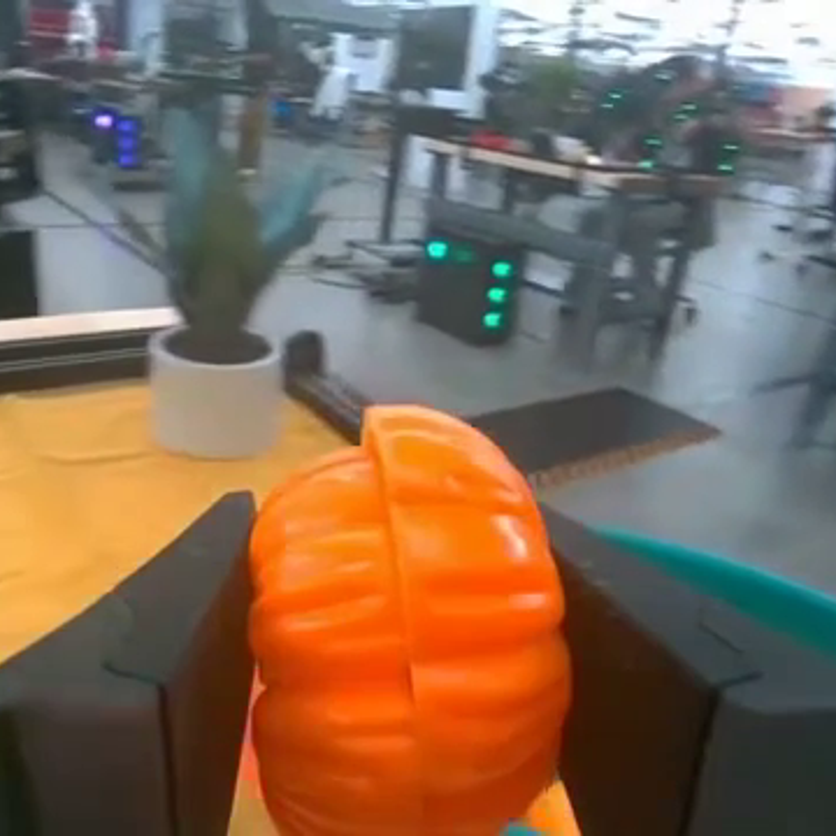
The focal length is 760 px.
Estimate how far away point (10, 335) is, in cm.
72.4
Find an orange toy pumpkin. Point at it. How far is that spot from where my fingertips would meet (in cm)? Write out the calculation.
Where the fingertips would meet: pixel (392, 543), depth ≈ 10.9 cm
Orange toy pumpkin: pixel (407, 646), depth ≈ 7.5 cm
Forward = object depth - fingertip depth = 7.5 - 10.9 = -3.4 cm
Right of the fingertips ≈ -0.2 cm
Down from the fingertips ≈ 0.5 cm
Straight-line distance = √(forward² + right² + down²) = √((-3.4)² + (-0.2)² + 0.5²) = 3.4 cm
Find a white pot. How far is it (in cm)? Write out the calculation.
Location: (217, 402)
Edge pixels: (152, 393), (282, 393)
Span in pixels = 282 - 152 = 130 px
Actual span ≈ 9.4 cm
Depth = focal length × actual span / span in pixels = 760 × 9.4 / 130 = 55.0 cm
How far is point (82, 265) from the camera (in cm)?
378.1
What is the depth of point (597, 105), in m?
3.481
